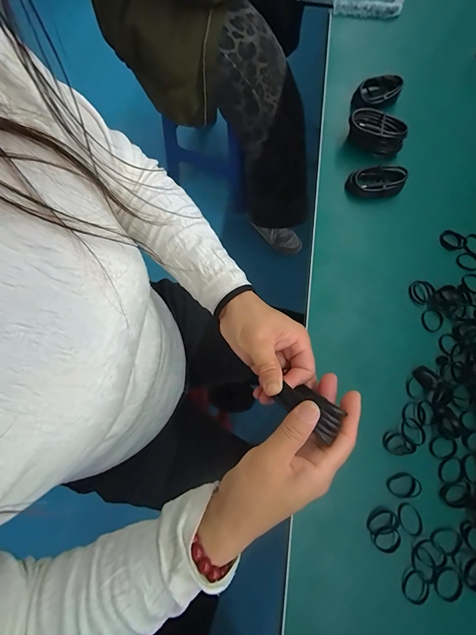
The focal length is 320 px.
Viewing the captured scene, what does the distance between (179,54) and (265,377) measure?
78.6 centimetres

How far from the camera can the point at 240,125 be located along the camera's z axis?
0.82 meters

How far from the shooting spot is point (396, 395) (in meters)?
0.36

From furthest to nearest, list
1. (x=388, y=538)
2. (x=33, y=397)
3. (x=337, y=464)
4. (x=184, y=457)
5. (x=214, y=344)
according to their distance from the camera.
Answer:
(x=214, y=344), (x=184, y=457), (x=388, y=538), (x=337, y=464), (x=33, y=397)

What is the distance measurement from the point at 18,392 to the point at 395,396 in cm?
35.4

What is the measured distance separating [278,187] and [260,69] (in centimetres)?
29.6

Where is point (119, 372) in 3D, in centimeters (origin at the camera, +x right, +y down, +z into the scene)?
(-8.9, 4.1, 23.5)

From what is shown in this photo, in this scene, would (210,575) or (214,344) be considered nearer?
(210,575)

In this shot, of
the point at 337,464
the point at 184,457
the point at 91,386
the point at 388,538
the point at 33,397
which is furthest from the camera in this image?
the point at 184,457

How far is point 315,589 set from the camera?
0.30 meters

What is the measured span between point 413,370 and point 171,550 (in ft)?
0.99

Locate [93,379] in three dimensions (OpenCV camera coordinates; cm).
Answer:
(-9.8, 4.2, 21.4)

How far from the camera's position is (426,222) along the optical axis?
419 millimetres

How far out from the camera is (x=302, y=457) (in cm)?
24.3

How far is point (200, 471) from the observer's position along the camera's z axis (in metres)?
0.44

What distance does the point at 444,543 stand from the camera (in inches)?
12.22

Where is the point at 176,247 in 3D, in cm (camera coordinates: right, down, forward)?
(-6.7, -7.6, 34.4)

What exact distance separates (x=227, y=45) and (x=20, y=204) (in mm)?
735

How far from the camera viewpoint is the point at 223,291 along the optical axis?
12.78 inches

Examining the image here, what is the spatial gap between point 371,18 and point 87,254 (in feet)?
2.08

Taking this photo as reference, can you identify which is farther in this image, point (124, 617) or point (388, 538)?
point (388, 538)

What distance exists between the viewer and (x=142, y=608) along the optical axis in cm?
22.6

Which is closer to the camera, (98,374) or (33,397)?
(33,397)
